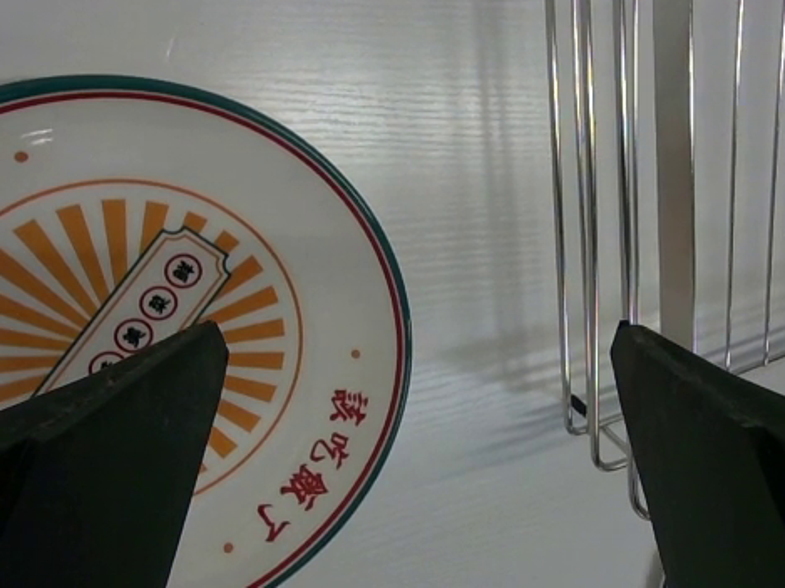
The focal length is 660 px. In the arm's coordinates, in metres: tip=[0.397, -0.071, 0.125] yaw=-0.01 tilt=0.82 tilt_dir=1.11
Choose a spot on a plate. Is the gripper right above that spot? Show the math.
Plate: at (104, 270)
Spot straight below the gripper: (302, 264)
Offset right in the image ≈ -0.067 m
Offset up in the image ≈ 0.002 m
Image right, in the arm's axes = (cos(yaw), sin(yaw)) = (cos(-0.01), sin(-0.01)) = (1.000, -0.010)
Image up, in the arm's axes = (-sin(yaw), cos(yaw)) = (0.010, 1.000)
Move = offset right * image right + offset up * image up = -0.067 * (1.000, -0.010) + 0.002 * (0.010, 1.000) = (-0.067, 0.003) m
Goal = tip + move = (0.397, -0.071) + (-0.067, 0.003) = (0.330, -0.068) m
Length of the move = sqrt((-0.067)^2 + 0.003^2) = 0.067 m
Lined up (within 0.02 m)? 0.067 >= 0.02, so no
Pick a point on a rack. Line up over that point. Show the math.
Rack: at (673, 103)
Spot straight below the gripper: (302, 264)
Offset right in the image ≈ 0.084 m
Offset up in the image ≈ 0.054 m
Image right, in the arm's axes = (cos(yaw), sin(yaw)) = (cos(-0.01), sin(-0.01)) = (1.000, -0.010)
Image up, in the arm's axes = (-sin(yaw), cos(yaw)) = (0.010, 1.000)
Move = offset right * image right + offset up * image up = 0.084 * (1.000, -0.010) + 0.054 * (0.010, 1.000) = (0.085, 0.053) m
Goal = tip + move = (0.397, -0.071) + (0.085, 0.053) = (0.482, -0.018) m
Length of the move = sqrt(0.085^2 + 0.053^2) = 0.100 m
Already lined up (within 0.02 m)? 0.100 >= 0.02, so no
